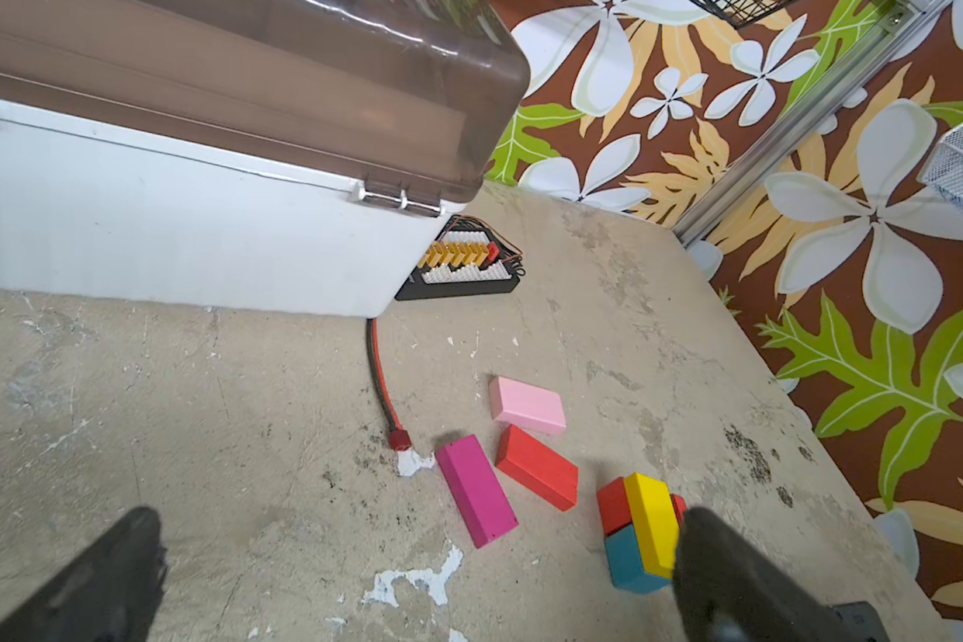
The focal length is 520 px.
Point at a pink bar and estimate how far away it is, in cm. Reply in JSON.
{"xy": [466, 468], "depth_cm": 34.7}
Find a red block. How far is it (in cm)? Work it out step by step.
Position in the image: (528, 461)
Endpoints: (500, 442), (578, 494)
Size in pixels = √((578 − 500)² + (494 − 442)²) = 94 px
True size ≈ 6.6 cm
Depth = focal length × true size / size in pixels = 520 × 6.6 / 94 = 36.5 cm
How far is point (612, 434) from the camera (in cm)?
45.5
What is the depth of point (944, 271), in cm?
59.1
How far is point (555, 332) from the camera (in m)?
0.51
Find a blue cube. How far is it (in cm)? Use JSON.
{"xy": [627, 568], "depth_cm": 35.3}
